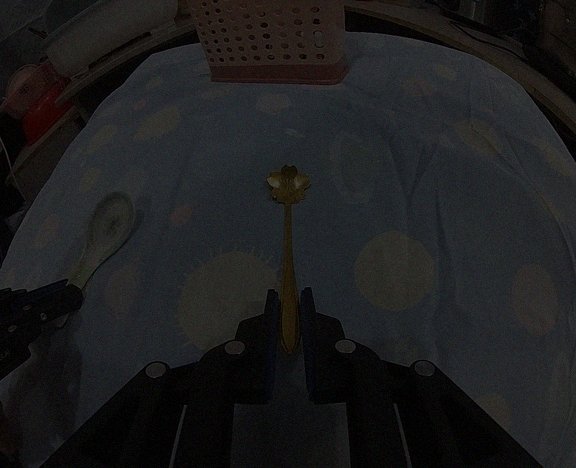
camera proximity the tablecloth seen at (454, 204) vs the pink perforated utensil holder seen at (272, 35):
the tablecloth
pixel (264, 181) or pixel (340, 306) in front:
pixel (340, 306)
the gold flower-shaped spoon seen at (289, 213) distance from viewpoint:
6.4in
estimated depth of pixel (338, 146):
7.4in
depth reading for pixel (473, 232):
5.2in
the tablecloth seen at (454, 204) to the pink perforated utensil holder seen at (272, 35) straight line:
9.5in
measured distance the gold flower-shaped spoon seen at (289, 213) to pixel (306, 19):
8.0in
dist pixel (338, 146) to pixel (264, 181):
2.5in
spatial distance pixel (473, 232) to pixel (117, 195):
10.2in
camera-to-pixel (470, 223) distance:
5.4in
